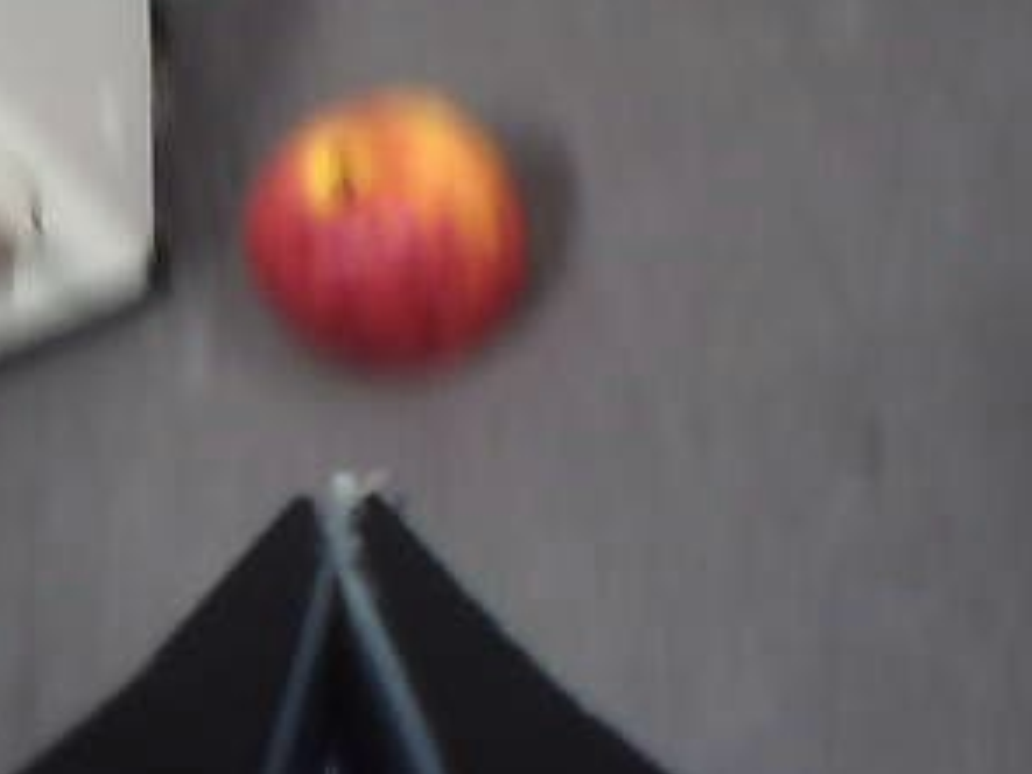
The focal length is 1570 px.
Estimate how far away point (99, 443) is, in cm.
48.9
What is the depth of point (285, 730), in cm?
9.1
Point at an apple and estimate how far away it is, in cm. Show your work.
Pixel: (379, 215)
Edge pixels: (261, 281), (516, 185)
Span in the image = √((516 − 261)² + (281 − 185)²) = 272 px
Physical span ≈ 7.3 cm
Depth = focal length × physical span / span in the image = 1570 × 7.3 / 272 = 42.1 cm
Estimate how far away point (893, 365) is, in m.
0.383
